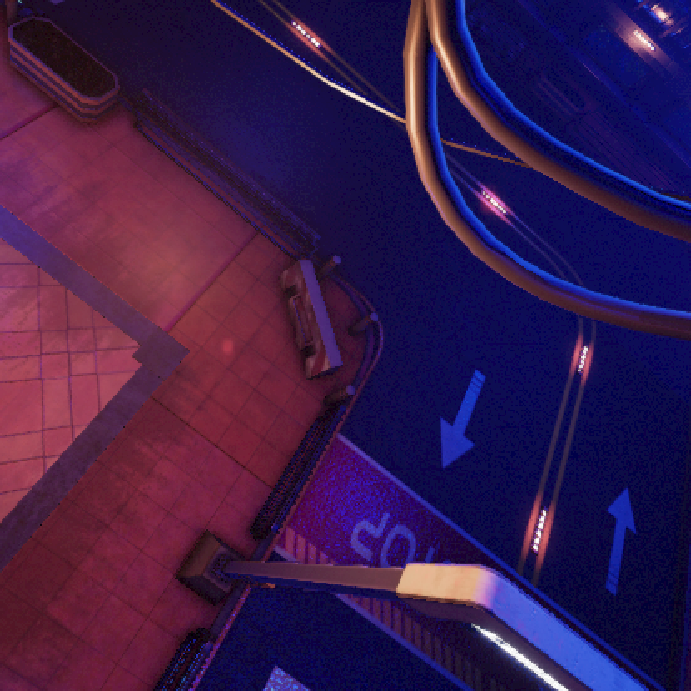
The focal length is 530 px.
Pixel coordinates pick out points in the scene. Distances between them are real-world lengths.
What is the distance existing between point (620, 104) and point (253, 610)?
2399 centimetres

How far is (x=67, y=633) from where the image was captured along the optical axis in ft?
28.3

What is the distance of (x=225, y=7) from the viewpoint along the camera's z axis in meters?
3.71

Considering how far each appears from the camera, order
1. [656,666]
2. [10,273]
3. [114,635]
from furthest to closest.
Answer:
[656,666], [10,273], [114,635]

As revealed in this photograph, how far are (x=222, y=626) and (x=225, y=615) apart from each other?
0.57 ft

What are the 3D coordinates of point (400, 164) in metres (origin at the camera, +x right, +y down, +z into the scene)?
(1.67, -5.58, 15.70)

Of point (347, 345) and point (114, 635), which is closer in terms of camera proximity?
point (114, 635)

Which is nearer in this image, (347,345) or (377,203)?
(347,345)

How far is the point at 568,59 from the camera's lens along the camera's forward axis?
72.1 feet

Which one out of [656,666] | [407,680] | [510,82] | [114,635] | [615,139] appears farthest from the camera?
[615,139]

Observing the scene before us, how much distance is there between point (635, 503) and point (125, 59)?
18.1 meters

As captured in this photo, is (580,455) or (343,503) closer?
(343,503)

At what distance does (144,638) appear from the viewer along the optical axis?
908cm

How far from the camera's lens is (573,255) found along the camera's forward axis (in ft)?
60.1

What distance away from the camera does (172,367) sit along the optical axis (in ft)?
34.4

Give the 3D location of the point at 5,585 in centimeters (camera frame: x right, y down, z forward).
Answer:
(-510, 353, 842)

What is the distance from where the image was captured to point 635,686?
4108 mm

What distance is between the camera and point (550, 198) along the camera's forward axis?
740 inches

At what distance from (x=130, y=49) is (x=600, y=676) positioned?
14678 mm

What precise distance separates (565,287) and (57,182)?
1033 cm

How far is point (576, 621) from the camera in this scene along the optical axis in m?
13.5

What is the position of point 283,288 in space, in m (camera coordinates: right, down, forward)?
(-1.41, -1.35, 12.09)

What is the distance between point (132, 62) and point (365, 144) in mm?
6613
